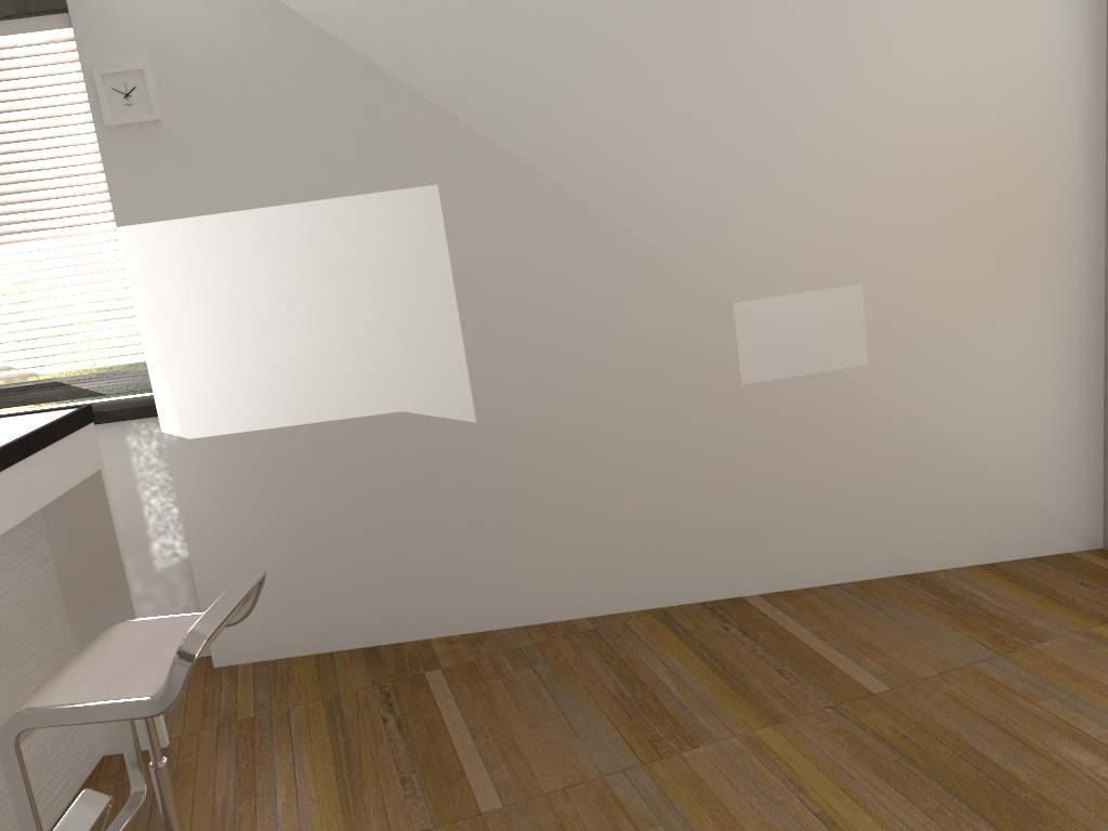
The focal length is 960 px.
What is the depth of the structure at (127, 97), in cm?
314.5
